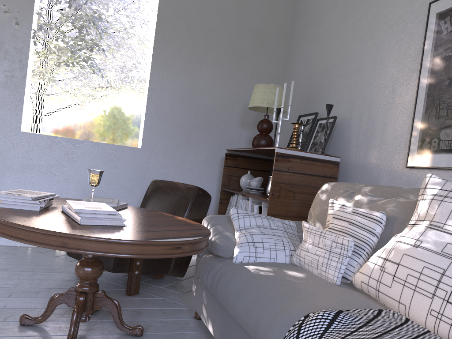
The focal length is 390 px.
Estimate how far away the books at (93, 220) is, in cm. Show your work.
Opposite edges: (62, 210), (125, 225)
Actual size ≈ 22.3 cm
Size in pixels = √((125 − 62)² + (225 − 210)²) = 65 px
Depth = focal length × actual size / size in pixels = 390 × 22.3 / 65 = 133.8 cm
